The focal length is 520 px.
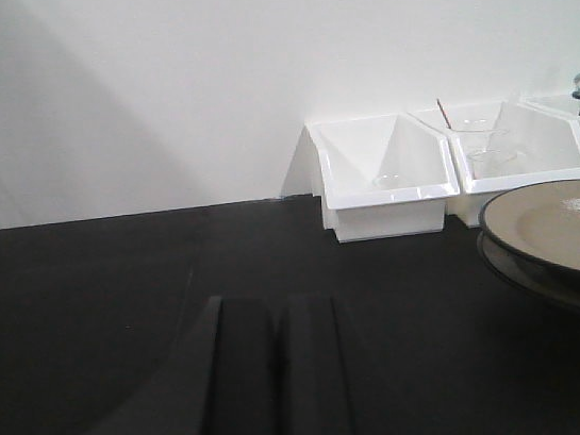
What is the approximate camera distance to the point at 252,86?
0.786 m

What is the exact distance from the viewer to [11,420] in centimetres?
40.8

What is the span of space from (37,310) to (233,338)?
0.547 metres

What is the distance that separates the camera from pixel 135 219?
81.3 cm

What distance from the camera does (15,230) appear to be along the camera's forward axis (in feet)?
2.710

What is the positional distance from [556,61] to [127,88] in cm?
64.5

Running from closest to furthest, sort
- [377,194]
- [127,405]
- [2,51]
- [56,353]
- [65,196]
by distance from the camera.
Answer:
1. [127,405]
2. [56,353]
3. [377,194]
4. [2,51]
5. [65,196]

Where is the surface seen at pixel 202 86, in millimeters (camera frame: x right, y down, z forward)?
(-131, -197, 781)

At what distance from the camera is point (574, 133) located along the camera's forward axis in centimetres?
64.0

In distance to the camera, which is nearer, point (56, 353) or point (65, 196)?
point (56, 353)

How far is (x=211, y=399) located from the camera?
0.081 m

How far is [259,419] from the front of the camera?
0.079 m

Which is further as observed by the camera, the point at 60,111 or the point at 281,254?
the point at 60,111

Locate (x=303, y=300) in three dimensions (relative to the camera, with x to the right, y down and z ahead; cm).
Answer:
(0.3, 1.7, 10.8)

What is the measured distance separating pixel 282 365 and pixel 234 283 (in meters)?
0.498

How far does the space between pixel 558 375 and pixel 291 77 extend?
543 millimetres

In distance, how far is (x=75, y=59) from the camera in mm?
755

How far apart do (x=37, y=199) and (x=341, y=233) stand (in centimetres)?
49.4

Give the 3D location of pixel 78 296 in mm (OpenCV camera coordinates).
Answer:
(-238, 89, 592)

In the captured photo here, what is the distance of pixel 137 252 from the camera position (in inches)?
27.10

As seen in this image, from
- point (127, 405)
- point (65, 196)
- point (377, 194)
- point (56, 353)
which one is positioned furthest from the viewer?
point (65, 196)

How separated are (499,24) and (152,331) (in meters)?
0.649
